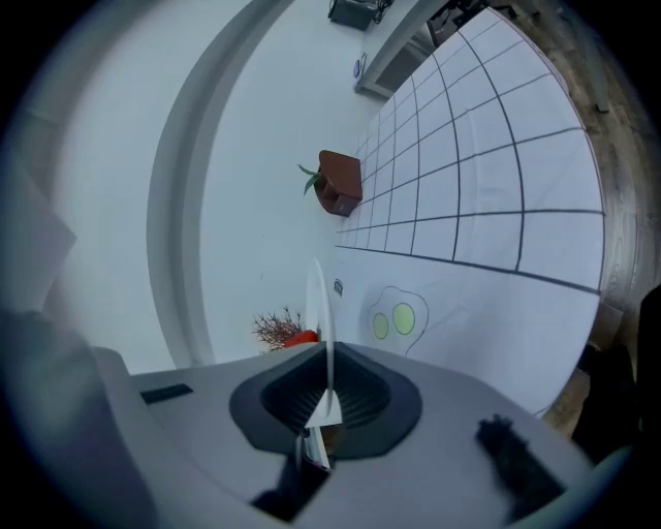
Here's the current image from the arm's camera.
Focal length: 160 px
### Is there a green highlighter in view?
no

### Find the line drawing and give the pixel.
(395, 320)

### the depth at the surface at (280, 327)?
46.0 cm

